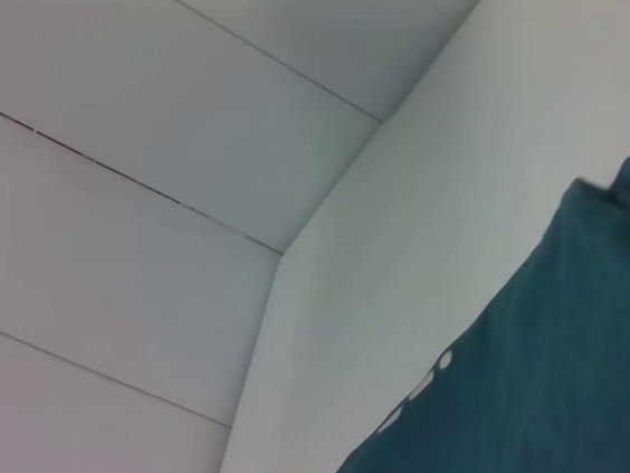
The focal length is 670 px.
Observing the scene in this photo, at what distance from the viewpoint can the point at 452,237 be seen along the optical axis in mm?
647

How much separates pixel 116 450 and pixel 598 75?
2.739ft

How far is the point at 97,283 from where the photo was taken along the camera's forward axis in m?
1.153

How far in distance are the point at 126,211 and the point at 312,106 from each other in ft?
1.315

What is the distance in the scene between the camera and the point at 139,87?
1138 mm

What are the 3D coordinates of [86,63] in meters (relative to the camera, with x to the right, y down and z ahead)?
(-0.369, -0.280, 1.119)

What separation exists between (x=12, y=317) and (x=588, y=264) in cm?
89.7

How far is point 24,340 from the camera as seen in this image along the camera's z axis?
3.431 feet

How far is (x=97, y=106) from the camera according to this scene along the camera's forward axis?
3.848 feet

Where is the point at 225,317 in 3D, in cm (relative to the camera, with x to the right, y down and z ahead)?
(-16.3, 14.6, 123.4)

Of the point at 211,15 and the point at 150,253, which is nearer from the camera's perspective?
the point at 211,15

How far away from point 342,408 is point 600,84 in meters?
0.400

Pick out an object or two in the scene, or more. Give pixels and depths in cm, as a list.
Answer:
- shirt (554,393): 40.7 cm
- pale panelled wall (142,135): 120.3 cm

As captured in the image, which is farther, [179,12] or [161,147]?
[161,147]

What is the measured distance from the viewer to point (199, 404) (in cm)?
111.6

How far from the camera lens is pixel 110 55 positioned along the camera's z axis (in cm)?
110.3

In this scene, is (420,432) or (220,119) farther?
(220,119)

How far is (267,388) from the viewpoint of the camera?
3.337 feet
